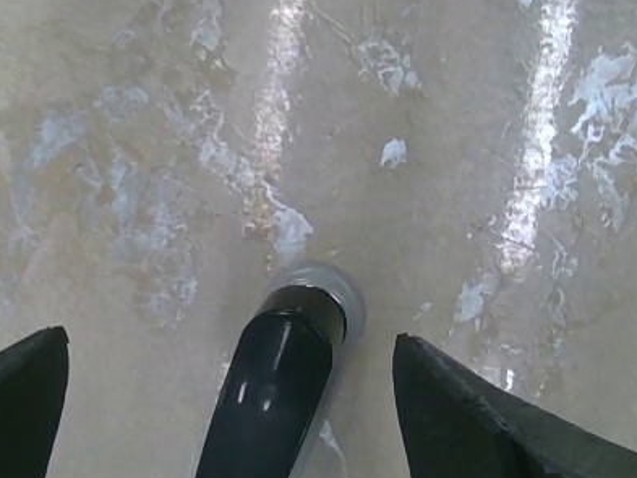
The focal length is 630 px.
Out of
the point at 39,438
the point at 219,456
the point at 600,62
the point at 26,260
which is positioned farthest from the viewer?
the point at 26,260

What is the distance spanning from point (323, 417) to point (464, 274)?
0.073 m

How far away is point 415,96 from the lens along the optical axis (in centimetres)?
22.6

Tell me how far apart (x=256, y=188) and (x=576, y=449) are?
164 millimetres

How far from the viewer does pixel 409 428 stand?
0.452 feet

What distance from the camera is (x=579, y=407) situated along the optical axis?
22.6cm

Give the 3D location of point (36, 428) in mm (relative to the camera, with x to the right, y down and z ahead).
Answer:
(-56, 38, 121)

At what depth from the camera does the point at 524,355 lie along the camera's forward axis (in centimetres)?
22.7

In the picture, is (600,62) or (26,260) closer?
(600,62)

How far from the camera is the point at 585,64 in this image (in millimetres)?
221

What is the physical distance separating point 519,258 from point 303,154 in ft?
0.275

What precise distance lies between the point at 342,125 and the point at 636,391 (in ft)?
0.448

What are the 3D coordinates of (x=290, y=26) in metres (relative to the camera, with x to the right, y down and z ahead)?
(-0.010, -0.077, 0.229)

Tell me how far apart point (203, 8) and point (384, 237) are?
108 millimetres

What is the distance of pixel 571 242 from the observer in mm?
224

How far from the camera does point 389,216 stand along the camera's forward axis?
0.229 m

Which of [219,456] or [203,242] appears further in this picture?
[203,242]

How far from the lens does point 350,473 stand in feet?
0.766

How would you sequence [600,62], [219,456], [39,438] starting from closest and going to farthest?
1. [39,438]
2. [219,456]
3. [600,62]

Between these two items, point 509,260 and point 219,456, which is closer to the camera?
point 219,456

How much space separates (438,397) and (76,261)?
0.561 ft

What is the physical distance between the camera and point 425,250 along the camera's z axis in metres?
0.228

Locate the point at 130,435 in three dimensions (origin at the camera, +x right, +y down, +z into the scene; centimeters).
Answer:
(-7.4, 7.7, 24.1)
